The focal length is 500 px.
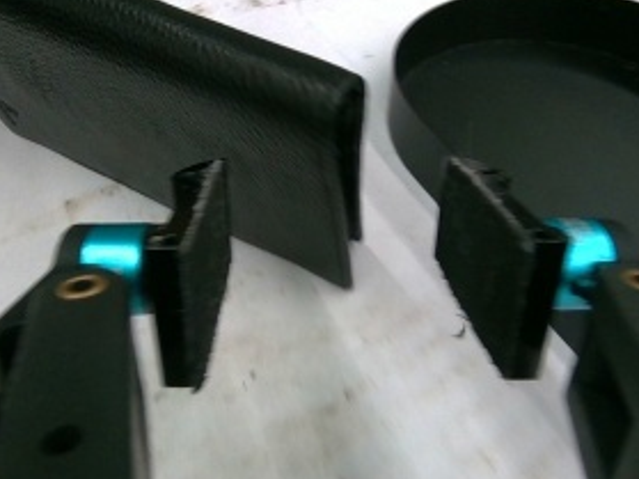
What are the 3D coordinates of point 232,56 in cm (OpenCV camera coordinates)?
(-2.0, -4.2, 11.3)

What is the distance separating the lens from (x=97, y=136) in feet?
0.604

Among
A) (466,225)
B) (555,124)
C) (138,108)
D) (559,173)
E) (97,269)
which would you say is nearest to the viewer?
(97,269)

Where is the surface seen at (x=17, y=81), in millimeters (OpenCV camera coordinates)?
(-116, -60, 182)

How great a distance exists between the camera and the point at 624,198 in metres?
0.207

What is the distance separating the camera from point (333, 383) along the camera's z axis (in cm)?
15.7

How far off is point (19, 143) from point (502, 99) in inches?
9.28

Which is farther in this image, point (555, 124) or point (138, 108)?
point (555, 124)

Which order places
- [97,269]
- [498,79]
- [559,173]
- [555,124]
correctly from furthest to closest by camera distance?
[498,79], [555,124], [559,173], [97,269]

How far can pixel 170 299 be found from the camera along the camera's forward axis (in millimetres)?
75

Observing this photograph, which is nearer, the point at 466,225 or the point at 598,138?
the point at 466,225

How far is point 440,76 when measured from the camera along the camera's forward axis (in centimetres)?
25.9

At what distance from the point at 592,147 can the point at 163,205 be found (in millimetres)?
190

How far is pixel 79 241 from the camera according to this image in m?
0.079

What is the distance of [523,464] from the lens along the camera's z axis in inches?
5.64

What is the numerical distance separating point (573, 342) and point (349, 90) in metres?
0.112

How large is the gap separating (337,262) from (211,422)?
0.063 meters

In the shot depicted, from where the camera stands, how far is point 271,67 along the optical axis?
0.116 meters

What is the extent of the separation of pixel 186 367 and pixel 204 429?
0.078 metres

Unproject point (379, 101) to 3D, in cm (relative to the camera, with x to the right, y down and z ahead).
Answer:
(3.0, -6.9, 25.0)

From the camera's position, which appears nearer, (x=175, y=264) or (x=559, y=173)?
(x=175, y=264)

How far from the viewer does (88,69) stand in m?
0.149
